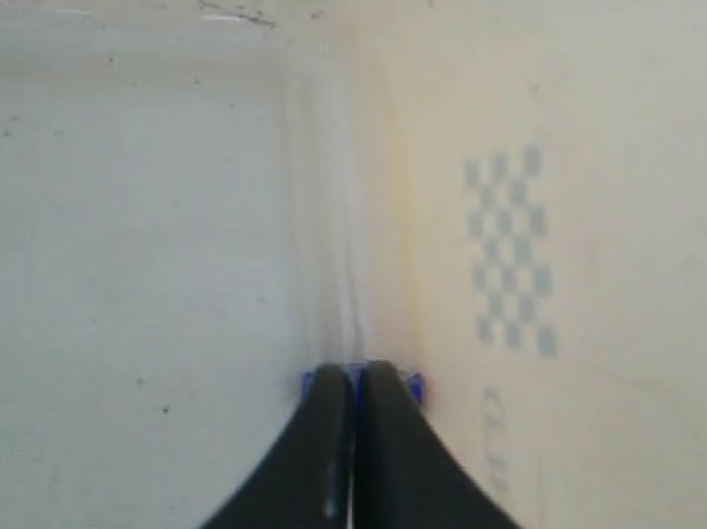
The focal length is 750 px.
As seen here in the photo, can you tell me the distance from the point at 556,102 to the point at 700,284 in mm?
48

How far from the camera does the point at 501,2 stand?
0.155 m

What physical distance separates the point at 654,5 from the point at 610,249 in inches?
1.74

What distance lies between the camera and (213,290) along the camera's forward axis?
0.221m

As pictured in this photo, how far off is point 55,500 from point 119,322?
5.1 centimetres

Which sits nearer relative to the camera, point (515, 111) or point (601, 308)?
point (601, 308)

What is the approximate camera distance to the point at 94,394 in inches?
8.38

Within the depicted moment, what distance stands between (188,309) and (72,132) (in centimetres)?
6.0

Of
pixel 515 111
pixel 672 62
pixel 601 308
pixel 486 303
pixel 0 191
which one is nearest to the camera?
pixel 672 62

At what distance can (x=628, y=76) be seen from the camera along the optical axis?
0.406 feet

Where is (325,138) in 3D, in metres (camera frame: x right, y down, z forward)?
(-0.009, -0.039, 0.228)

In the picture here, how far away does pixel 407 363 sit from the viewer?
228mm

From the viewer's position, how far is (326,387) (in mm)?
107

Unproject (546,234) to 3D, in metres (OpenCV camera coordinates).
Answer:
(0.041, -0.006, 0.156)

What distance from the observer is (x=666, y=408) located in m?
0.128

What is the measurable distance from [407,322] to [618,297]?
0.322ft

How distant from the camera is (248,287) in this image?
22.3 centimetres

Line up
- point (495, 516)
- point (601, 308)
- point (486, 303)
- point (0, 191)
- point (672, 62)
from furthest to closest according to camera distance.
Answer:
point (0, 191), point (486, 303), point (601, 308), point (672, 62), point (495, 516)

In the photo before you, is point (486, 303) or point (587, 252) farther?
point (486, 303)

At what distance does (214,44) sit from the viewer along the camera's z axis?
0.718 feet

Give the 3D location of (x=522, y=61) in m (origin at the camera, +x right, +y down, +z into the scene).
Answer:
(0.036, -0.043, 0.155)

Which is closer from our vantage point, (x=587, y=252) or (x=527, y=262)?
(x=587, y=252)

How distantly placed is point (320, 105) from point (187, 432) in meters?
0.104
